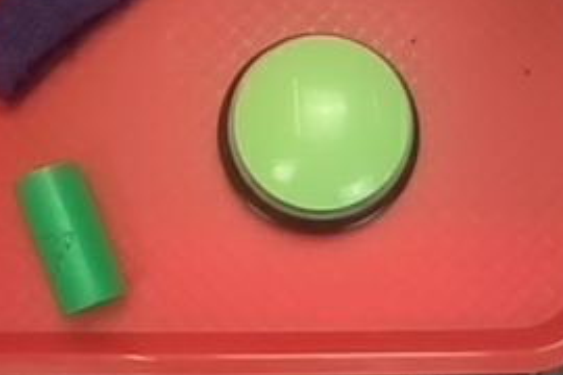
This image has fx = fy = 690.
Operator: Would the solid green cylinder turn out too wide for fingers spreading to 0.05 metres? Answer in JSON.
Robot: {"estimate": false}
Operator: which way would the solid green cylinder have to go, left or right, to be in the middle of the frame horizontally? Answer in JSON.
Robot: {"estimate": "right"}
